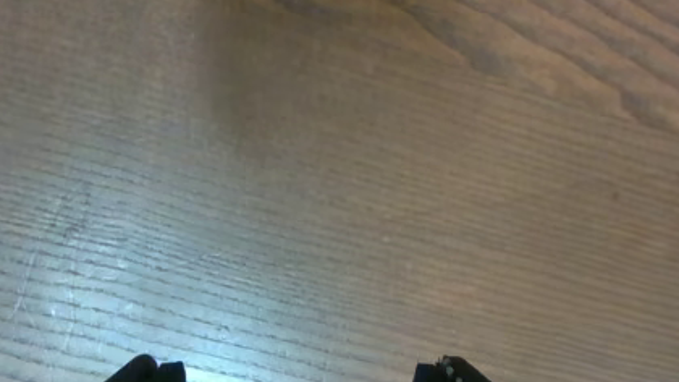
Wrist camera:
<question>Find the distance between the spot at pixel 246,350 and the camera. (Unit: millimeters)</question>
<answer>232</answer>
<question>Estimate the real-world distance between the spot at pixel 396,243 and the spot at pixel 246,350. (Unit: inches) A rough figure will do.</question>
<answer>3</answer>
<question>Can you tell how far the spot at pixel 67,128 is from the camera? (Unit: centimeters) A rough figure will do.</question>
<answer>20</answer>
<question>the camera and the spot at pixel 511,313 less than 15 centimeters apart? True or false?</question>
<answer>false</answer>
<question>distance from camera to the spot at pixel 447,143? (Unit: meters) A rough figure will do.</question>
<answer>0.24</answer>
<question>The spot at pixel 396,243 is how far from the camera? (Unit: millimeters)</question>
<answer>242</answer>
